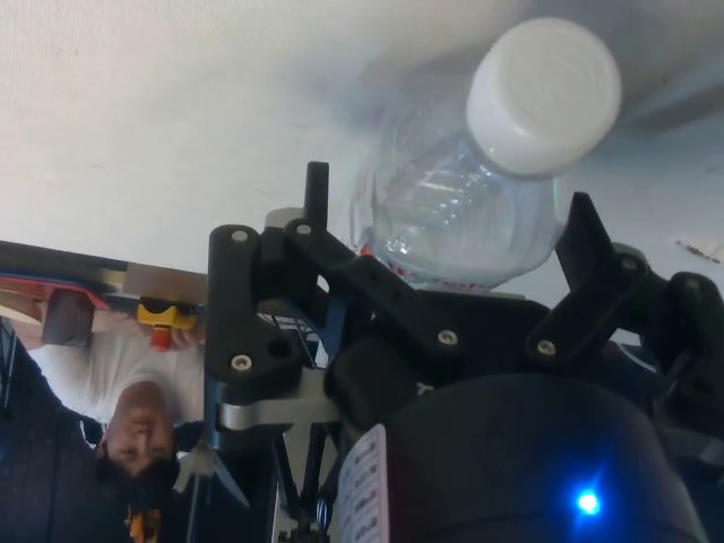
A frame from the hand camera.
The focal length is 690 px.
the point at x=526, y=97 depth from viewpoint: 15cm
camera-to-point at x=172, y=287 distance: 101cm
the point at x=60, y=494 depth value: 392cm
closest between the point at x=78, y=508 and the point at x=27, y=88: the point at x=27, y=88
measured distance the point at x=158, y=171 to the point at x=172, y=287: 69cm
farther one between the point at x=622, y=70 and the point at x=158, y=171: the point at x=158, y=171
